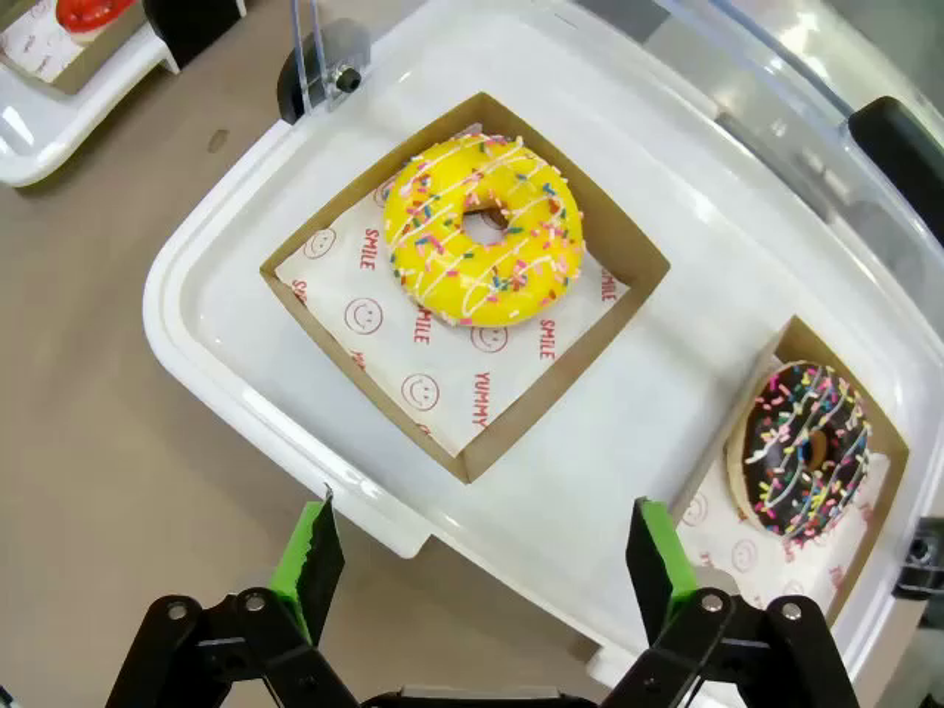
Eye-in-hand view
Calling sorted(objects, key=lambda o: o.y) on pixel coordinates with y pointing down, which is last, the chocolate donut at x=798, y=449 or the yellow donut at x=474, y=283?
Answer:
The chocolate donut.
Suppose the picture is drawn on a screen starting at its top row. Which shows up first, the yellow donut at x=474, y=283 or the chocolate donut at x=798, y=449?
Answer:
The yellow donut.
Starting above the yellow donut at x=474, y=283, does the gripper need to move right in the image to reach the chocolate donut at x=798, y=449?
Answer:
Yes.
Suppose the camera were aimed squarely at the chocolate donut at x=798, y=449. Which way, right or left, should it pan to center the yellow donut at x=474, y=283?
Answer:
Left.
